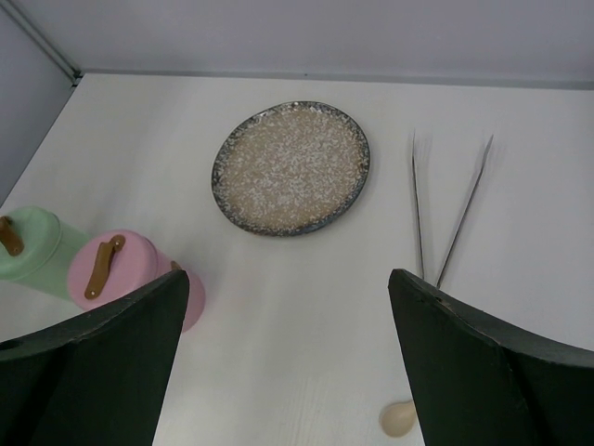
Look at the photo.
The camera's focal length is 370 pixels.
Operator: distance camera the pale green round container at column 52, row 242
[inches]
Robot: 18.6
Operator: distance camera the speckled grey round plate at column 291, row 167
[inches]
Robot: 24.8
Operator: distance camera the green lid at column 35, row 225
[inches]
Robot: 18.8
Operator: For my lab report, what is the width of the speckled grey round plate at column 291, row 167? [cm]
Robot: 27.3
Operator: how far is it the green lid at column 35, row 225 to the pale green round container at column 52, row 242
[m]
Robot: 0.035
